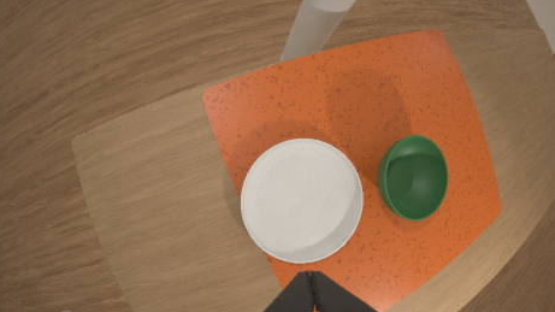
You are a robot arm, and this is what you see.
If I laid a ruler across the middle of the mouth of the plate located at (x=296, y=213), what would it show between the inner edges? approximately 6 in
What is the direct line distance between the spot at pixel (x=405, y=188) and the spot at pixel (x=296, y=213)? approximately 7 in
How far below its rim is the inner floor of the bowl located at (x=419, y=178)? approximately 2 in
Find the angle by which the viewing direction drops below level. approximately 81 degrees
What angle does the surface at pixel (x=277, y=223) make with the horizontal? approximately 0 degrees
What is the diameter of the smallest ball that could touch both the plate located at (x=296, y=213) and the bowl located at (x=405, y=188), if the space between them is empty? approximately 1 in
